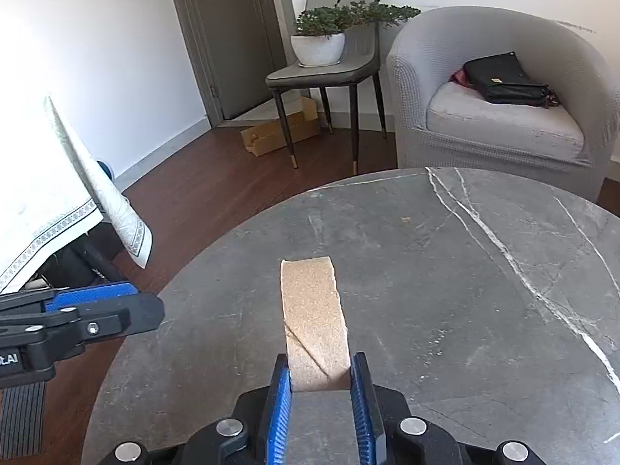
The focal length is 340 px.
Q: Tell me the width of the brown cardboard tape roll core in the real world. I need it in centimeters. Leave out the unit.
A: 2.1
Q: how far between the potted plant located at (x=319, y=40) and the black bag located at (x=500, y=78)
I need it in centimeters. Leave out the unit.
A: 68.8
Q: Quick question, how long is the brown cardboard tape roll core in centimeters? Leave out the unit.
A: 5.0
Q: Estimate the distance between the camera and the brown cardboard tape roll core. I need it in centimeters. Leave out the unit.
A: 11.3
